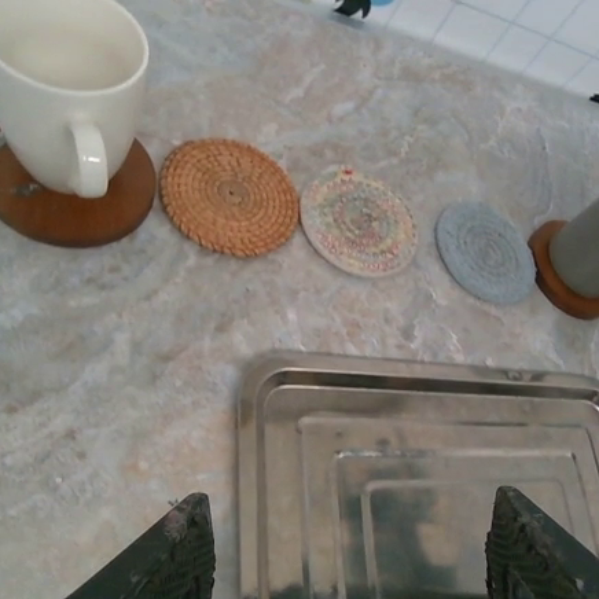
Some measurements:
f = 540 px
L/R of the woven coaster located at x=228, y=195 w.r.t. gripper - left
L/R of the cup located at x=63, y=62 w.r.t. gripper - left
L/R of the brown wooden coaster located at x=54, y=219 w.r.t. gripper - left
Wrist-cam up/down from the gripper axis toward the cup located at x=63, y=62 - up
the cup located at x=63, y=62 depth along approach from the jaw tips - 29.1 cm
jaw tips to the brown wooden coaster located at x=54, y=219 forward along the approach axis - 26.6 cm
